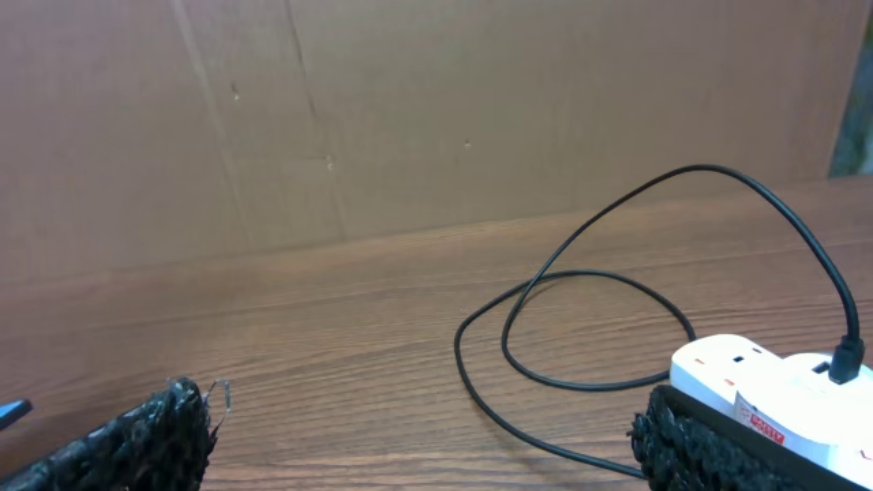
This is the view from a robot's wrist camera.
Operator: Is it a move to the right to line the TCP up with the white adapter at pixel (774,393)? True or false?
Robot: True.
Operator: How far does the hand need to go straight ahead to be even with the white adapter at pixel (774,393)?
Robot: 4.6 in.
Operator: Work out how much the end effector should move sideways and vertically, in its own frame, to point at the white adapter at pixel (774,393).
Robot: 7.4 in right, then 4.1 in down.
